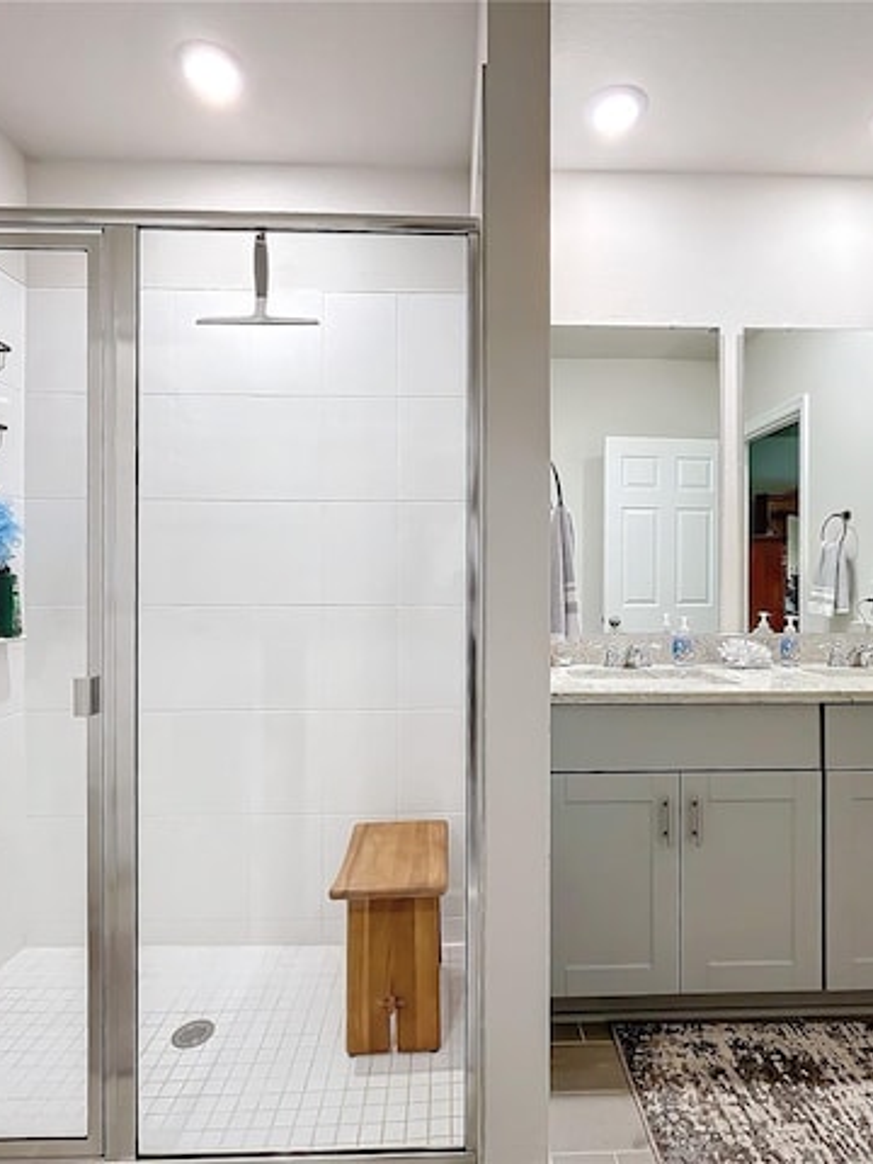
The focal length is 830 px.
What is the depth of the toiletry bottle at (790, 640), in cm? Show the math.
Opposite edges: (789, 614), (789, 665)
True span ≈ 17.2 cm
Span in the image = 665 - 614 = 51 px
Depth = focal length × true span / span in the image = 830 × 17.2 / 51 = 279.9 cm
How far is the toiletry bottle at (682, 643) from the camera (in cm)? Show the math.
Opposite edges: (680, 615), (680, 664)
True span ≈ 16.2 cm
Span in the image = 664 - 615 = 49 px
Depth = focal length × true span / span in the image = 830 × 16.2 / 49 = 274.4 cm
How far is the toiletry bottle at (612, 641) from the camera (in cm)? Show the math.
Opposite edges: (613, 615), (613, 667)
True span ≈ 17.1 cm
Span in the image = 667 - 615 = 52 px
Depth = focal length × true span / span in the image = 830 × 17.1 / 52 = 272.9 cm
